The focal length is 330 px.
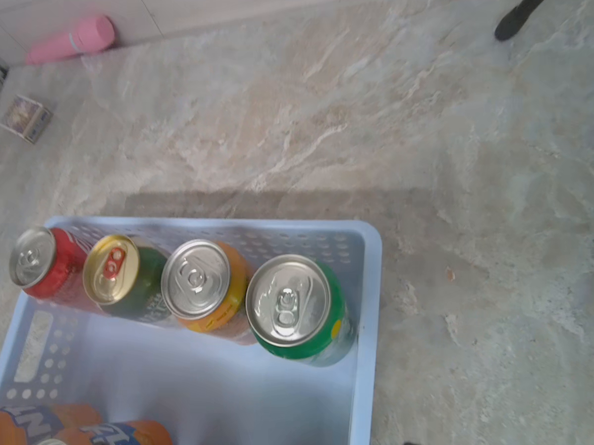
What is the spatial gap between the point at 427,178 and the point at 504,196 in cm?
6.3

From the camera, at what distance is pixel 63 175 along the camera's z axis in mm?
483

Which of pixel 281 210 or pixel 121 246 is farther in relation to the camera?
pixel 281 210

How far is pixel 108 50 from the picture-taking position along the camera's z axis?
0.570 meters

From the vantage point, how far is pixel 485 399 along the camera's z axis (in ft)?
0.851

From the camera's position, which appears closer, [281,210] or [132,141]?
[281,210]

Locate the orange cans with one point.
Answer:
[15,432]

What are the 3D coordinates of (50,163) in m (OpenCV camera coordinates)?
(-0.397, -0.089, 0.504)

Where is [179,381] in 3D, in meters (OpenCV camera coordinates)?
(-0.122, 0.153, 0.316)

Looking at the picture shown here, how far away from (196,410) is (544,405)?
0.285 m

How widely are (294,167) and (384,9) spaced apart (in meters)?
0.207

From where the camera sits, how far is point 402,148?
0.360 meters

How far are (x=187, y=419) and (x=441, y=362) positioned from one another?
0.237m

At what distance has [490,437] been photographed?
249mm

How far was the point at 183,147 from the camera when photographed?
439 mm

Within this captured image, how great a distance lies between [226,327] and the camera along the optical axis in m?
0.234

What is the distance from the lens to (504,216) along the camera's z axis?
1.020ft

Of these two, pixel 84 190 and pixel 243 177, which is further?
pixel 84 190
